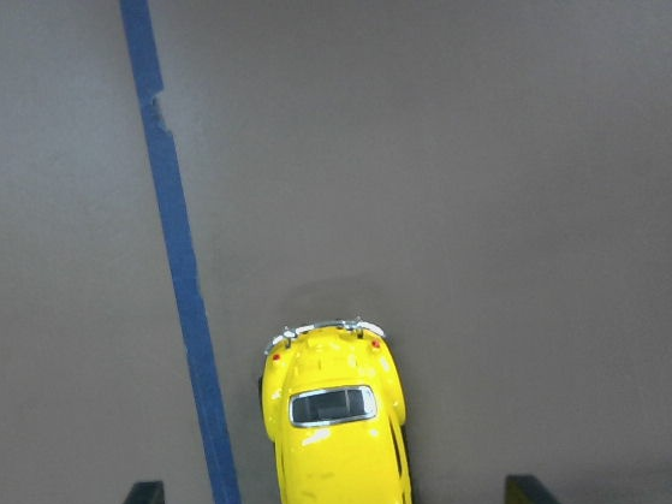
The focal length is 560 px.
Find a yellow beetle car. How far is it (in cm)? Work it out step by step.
Location: (331, 390)
Edges: (276, 464), (404, 445)
Apparent size = √((404 − 276)² + (464 − 445)²) = 129 px
Real size ≈ 4.1 cm
Depth = focal length × real size ÷ apparent size = 560 × 4.1 ÷ 129 = 17.8 cm
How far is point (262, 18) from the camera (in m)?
0.20
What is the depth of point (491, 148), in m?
0.19
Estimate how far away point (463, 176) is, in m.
0.19
